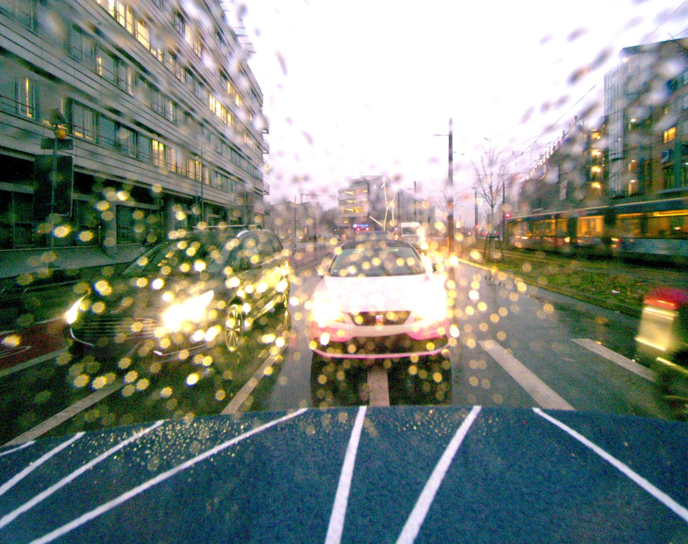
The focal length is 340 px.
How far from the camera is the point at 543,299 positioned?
7767 mm

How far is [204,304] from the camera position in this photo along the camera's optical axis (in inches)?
171

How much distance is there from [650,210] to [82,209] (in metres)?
26.8

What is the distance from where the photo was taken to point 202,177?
2607 centimetres

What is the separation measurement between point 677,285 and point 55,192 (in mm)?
14910

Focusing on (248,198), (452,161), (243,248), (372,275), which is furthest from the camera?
(248,198)

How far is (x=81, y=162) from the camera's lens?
14666 millimetres

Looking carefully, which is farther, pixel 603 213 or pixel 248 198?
pixel 248 198

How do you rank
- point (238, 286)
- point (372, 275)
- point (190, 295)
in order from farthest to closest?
point (372, 275) → point (238, 286) → point (190, 295)

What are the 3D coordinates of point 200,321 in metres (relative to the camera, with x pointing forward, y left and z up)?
(4.06, 1.62, -0.55)

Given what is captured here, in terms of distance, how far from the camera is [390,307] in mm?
3977

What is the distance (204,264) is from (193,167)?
22.0 meters

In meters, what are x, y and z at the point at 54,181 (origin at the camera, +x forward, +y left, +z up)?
(11.13, 9.19, 2.94)

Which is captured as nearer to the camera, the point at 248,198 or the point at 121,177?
the point at 121,177

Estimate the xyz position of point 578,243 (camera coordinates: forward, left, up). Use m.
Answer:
(19.88, -14.47, 1.77)

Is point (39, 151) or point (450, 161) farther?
point (450, 161)

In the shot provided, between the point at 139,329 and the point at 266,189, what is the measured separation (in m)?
52.2

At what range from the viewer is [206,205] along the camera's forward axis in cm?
2915

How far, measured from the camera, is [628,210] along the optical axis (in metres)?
15.7

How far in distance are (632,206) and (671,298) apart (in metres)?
17.7

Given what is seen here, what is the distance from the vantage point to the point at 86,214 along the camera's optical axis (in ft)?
56.8

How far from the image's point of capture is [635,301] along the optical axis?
2787mm

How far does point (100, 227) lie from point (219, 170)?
14.6 meters
